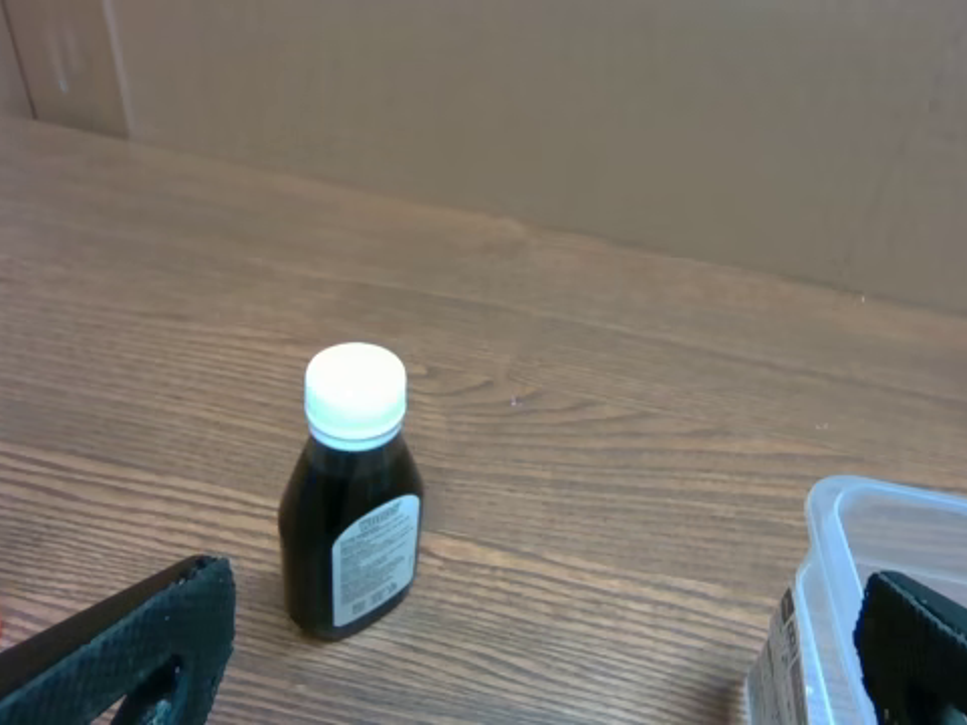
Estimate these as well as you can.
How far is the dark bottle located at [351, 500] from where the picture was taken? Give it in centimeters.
Roughly 20.4 cm
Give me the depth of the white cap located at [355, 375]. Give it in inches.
Roughly 7.7 in
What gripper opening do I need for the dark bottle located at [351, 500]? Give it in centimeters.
Roughly 4.4 cm
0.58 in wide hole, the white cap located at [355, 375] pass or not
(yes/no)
No
